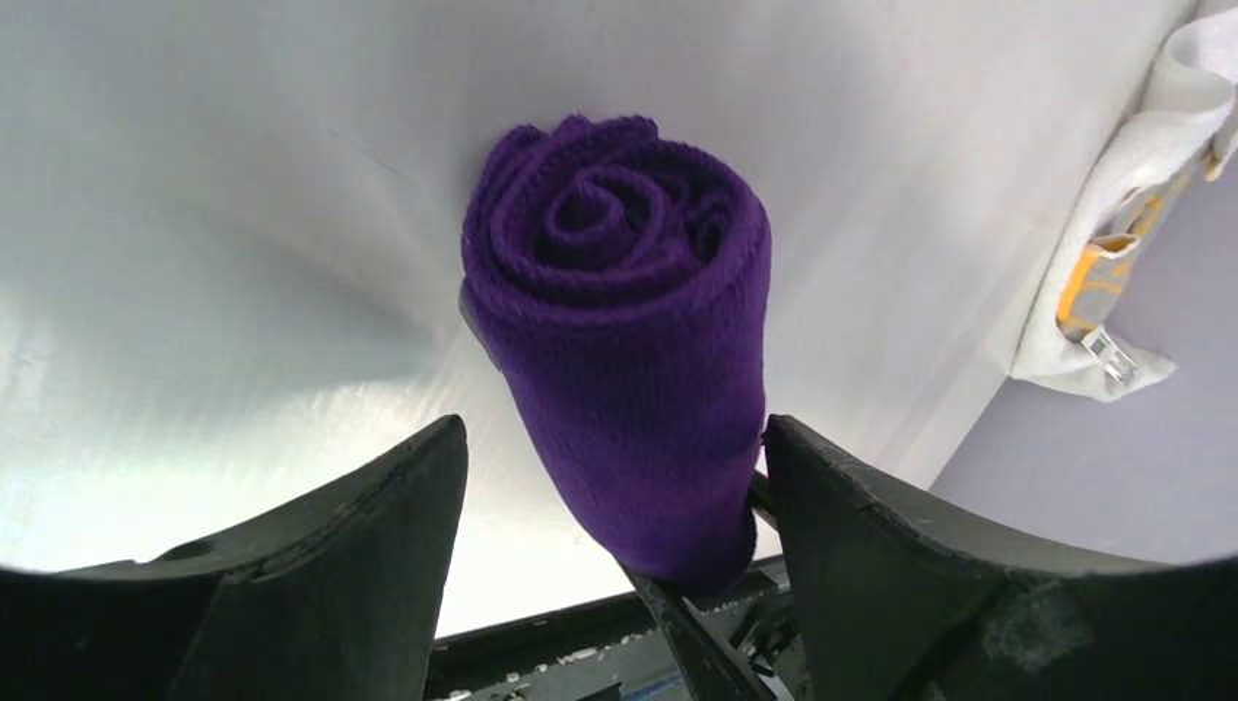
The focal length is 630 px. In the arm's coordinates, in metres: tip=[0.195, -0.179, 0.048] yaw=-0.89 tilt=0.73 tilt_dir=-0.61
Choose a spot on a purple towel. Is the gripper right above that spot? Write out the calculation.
Purple towel: at (621, 336)
Where the gripper would land: (517, 342)
Error right in the picture ≈ -0.013 m, after correcting for the viewing angle (in raw pixels, the point is right of the landing spot)
Error up in the picture ≈ 0.046 m
Picture right, in the arm's axes = (cos(yaw), sin(yaw)) = (cos(-0.89), sin(-0.89)) = (0.629, -0.777)
Picture up, in the arm's axes = (-sin(yaw), cos(yaw)) = (0.777, 0.629)
Move = error right · picture right + error up · picture up = -0.013 · (0.629, -0.777) + 0.046 · (0.777, 0.629) = (0.028, 0.039) m
Target = tip + move = (0.195, -0.179) + (0.028, 0.039) = (0.223, -0.140) m
Distance to move = √(0.028² + 0.039²) = 0.048 m
Lined up (within 0.02 m)? 0.048 ≥ 0.02, so no
